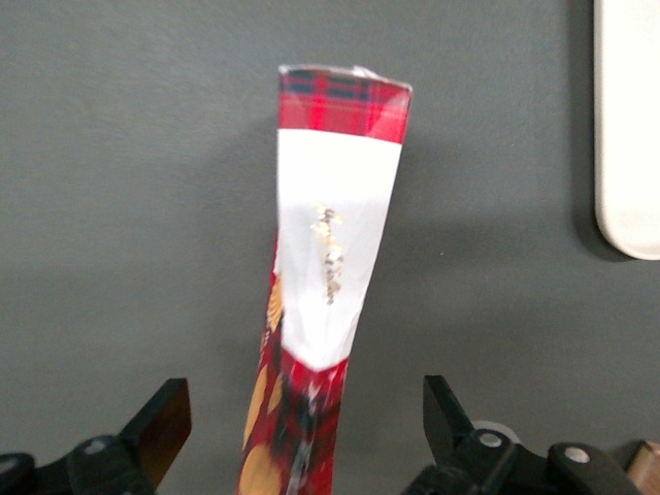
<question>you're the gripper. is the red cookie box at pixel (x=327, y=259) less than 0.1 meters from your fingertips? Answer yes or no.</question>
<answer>yes</answer>
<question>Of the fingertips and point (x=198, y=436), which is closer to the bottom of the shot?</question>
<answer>point (x=198, y=436)</answer>
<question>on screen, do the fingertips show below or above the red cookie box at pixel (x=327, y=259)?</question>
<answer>below</answer>
